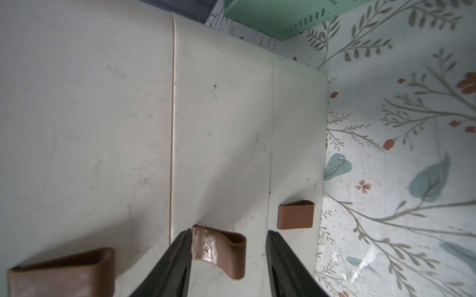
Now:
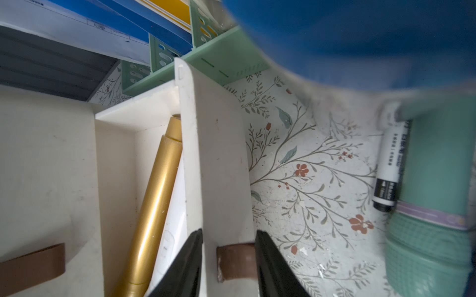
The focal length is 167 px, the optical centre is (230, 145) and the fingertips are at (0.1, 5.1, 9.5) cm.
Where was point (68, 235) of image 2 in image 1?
[124, 236]
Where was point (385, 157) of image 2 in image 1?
out of view
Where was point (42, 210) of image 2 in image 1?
[86, 192]
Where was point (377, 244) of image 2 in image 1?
out of view
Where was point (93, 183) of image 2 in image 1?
[163, 157]
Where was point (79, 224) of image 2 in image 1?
[140, 221]
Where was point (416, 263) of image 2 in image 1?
out of view
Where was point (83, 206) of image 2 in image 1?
[147, 193]
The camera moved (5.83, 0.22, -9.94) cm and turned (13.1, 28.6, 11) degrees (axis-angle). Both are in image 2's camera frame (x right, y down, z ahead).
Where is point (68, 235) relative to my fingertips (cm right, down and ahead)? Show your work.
Same point in image 1: (124, 236)
Lens distortion: small
Corrected for the turn = (124, 236) rotated by (-13.1, -28.6, -11) degrees = (-93, 467)
Parallax in y = 467 - 235 = 232 px
Pixels from centre = 467 - 145 = 322 px
Depth = (focal length × move down - pixels from centre × move ahead) / parallax = (167 × 0.22 - 322 × (-9.94)) / 232 = (36.74 - (-3200.68)) / 232 = 3237.42 / 232 = 14.0 cm
Right of the camera ≈ -13.7 cm
Down from the camera ≈ 7.1 cm
From the fingertips = (right, down, depth) - fingertips = (-13.7, 7.1, 14.0) - (0.1, 5.1, 9.5) = (-13.8, 2.0, 4.5) cm
If I closed now, would that point be between the fingertips? no
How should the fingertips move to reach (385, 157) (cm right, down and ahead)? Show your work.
Same point in image 1: out of view, so can't triangulate
Depth by eye ≈ 16.0 cm
Right of the camera ≈ 14.9 cm
Down from the camera ≈ 1.0 cm
From the fingertips = (right, down, depth) - fingertips = (14.9, 1.0, 16.0) - (0.1, 5.1, 9.5) = (14.8, -4.1, 6.5) cm
If I closed now, would that point be between the fingertips? no
